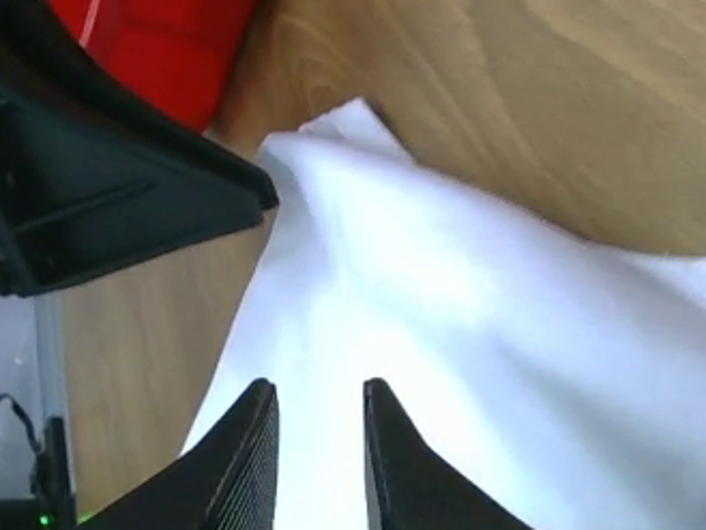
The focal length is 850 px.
- sideways move to the white cloth at (625, 395) (inches; count right as positive): 2.2
